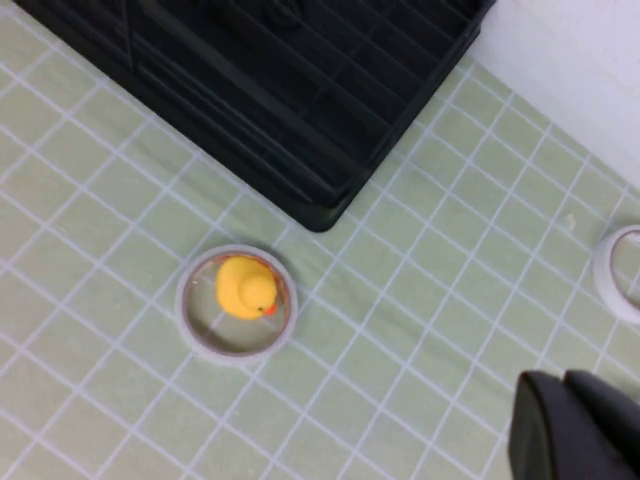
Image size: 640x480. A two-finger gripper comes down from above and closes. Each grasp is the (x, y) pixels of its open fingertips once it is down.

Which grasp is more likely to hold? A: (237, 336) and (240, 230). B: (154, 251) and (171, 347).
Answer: A

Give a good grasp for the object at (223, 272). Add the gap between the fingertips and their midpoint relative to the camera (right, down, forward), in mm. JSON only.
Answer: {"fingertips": [[205, 313], [301, 268]], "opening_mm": 83, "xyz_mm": [-48, 28, 467]}

